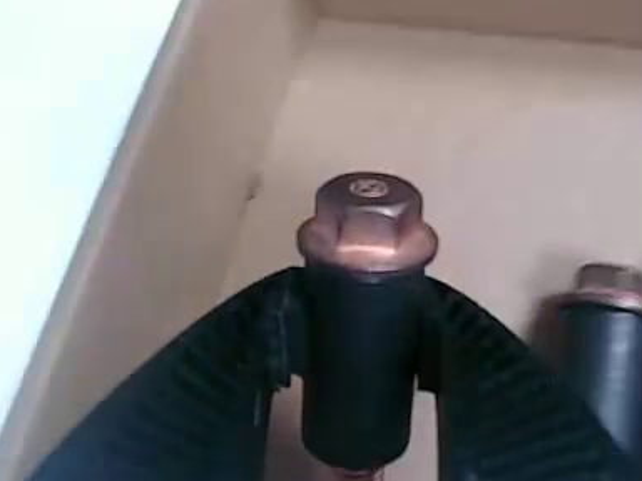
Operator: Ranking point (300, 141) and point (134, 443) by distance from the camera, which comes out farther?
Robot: point (300, 141)
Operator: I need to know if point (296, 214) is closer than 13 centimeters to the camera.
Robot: no
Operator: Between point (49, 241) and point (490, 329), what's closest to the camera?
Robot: point (490, 329)
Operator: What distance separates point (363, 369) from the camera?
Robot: 12.2 centimeters
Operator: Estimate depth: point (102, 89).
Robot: 22.3 centimeters
